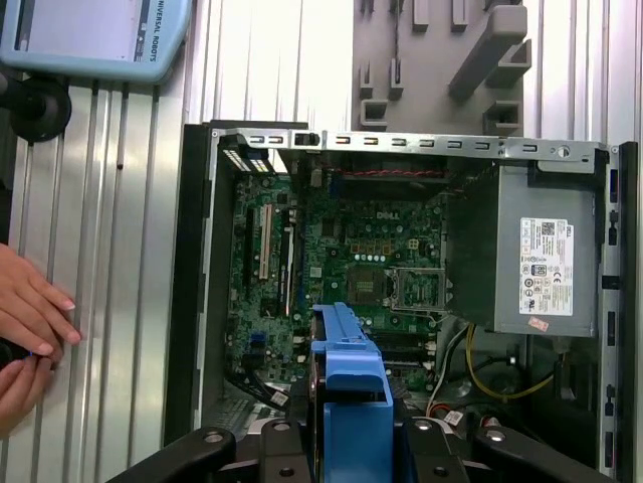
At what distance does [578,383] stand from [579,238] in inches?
4.60

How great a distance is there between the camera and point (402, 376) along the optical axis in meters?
0.458

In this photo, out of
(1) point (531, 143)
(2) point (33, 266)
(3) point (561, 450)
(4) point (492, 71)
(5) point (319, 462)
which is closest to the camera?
(5) point (319, 462)

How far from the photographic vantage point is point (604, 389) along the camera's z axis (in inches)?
11.99

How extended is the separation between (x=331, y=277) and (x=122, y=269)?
263mm

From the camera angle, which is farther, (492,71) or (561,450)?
(492,71)

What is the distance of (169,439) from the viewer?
30.8 cm

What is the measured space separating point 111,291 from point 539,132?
22.23 inches

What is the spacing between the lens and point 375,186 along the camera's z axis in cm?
36.2

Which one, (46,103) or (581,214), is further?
(46,103)

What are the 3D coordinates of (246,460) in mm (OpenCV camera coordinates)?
(-20, 58, 108)

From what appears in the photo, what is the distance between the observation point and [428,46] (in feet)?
1.591

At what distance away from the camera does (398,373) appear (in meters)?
0.453

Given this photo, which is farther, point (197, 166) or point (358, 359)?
point (197, 166)

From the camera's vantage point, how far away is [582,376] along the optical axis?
317 millimetres

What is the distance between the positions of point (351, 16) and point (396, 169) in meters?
0.288

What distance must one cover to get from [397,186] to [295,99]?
0.702 ft

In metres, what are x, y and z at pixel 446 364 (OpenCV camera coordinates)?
(0.146, 0.135, 0.457)

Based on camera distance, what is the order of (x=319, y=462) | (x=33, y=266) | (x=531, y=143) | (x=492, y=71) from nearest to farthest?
(x=319, y=462), (x=531, y=143), (x=492, y=71), (x=33, y=266)

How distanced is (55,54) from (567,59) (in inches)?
24.76

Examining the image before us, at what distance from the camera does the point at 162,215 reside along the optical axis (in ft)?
1.633

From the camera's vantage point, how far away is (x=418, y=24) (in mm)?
476

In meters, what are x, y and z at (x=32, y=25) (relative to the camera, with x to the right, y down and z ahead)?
(-0.353, -0.272, 0.484)
